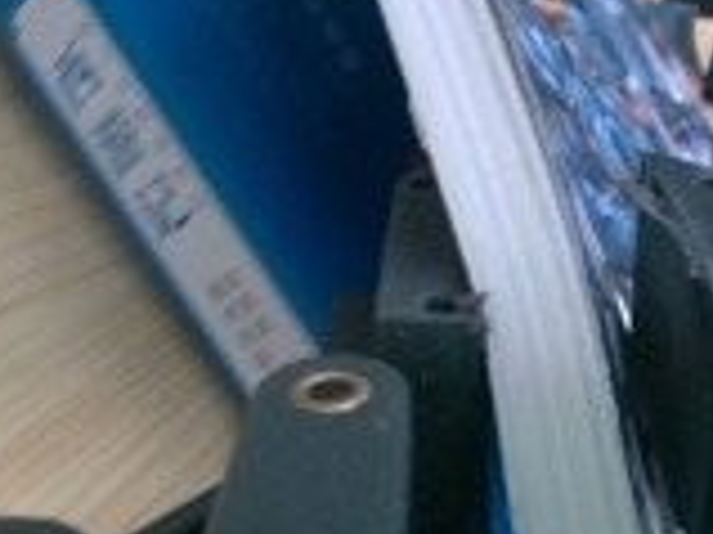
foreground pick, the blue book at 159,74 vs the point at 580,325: point at 580,325
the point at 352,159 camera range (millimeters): 182
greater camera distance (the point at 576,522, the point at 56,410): point at 56,410
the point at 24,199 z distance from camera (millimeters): 188
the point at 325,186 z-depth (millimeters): 174
